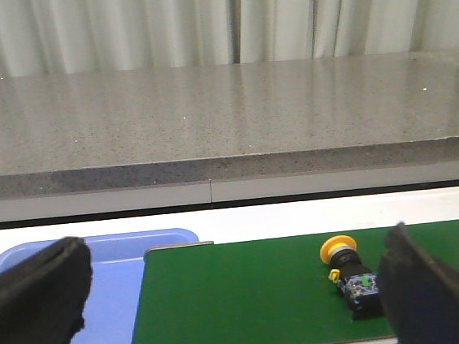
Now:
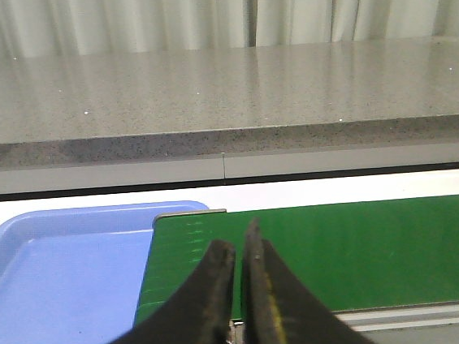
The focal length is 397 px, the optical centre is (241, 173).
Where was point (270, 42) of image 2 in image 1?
[254, 58]
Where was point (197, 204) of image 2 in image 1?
[186, 233]
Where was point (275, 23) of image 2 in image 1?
[259, 41]
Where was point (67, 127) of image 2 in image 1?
[58, 157]
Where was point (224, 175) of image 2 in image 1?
[211, 199]
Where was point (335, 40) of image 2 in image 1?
[316, 57]
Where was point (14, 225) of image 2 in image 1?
[10, 257]
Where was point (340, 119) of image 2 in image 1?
[320, 146]
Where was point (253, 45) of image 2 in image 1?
[237, 62]
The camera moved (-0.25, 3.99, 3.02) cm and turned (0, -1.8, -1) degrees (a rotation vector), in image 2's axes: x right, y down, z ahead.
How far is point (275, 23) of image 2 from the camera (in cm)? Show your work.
Same point in image 1: (259, 41)
Lens distortion: small
Corrected for the turn = (259, 41) rotated by (0, 1.8, 1) degrees = (274, 41)
Shift in y = 41 - 23 = 18 px
Pixels from centre = 41 - 173 = -132 px
Depth = (focal length * move down - pixels from centre * move ahead) / shift = (397 * 3.99 - (-132) * 3.02) / 18 = (1584.03 - (-398.64)) / 18 = 1982.67 / 18 = 110.1 cm
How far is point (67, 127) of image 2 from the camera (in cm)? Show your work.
Same point in image 1: (58, 157)
Lens distortion: small
Corrected for the turn = (58, 157) rotated by (0, 1.8, 1) degrees = (73, 154)
Shift in y = 154 - 127 = 27 px
Pixels from centre = 154 - 173 = -19 px
Depth = (focal length * move down - pixels from centre * move ahead) / shift = (397 * 3.99 - (-19) * 3.02) / 27 = (1584.03 - (-57.38)) / 27 = 1641.41 / 27 = 60.8 cm
